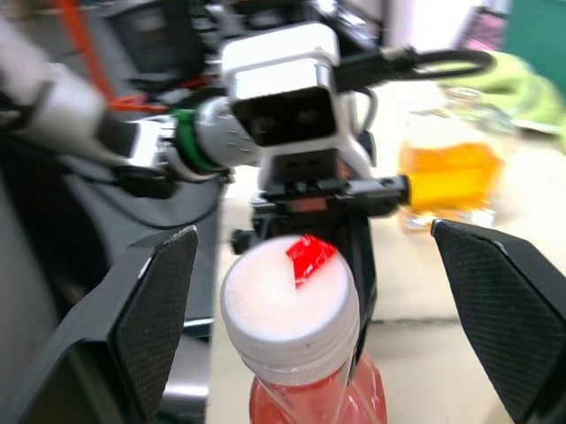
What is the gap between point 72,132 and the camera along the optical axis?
0.904 ft

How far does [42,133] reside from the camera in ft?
0.867

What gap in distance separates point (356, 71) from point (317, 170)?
4.6 centimetres

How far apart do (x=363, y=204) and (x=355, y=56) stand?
64 mm

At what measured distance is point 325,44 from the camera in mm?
128

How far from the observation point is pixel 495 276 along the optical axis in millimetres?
74

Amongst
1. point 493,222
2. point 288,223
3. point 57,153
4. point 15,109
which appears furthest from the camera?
point 493,222

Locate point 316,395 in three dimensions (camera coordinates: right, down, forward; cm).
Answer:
(1.0, 5.6, 10.2)

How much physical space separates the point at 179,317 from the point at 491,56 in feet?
0.628

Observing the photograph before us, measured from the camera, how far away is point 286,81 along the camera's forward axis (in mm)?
126

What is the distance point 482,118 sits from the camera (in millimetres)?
291

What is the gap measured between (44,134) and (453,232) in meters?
0.295

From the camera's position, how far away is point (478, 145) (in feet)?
0.969

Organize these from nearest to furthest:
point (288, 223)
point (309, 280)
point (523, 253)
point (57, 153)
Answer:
point (523, 253) < point (309, 280) < point (288, 223) < point (57, 153)

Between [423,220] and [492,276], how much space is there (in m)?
0.287

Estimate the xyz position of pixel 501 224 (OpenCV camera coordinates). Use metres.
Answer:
(0.222, 0.017, 0.351)

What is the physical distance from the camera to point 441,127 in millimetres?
300

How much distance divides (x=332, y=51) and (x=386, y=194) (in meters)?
0.067

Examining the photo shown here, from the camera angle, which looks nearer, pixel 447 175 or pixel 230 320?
pixel 230 320

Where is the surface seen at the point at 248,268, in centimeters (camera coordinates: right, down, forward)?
(-1.0, 1.7, 9.9)

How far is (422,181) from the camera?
0.321 meters

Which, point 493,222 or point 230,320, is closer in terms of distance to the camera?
point 230,320

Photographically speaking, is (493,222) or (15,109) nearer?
(15,109)
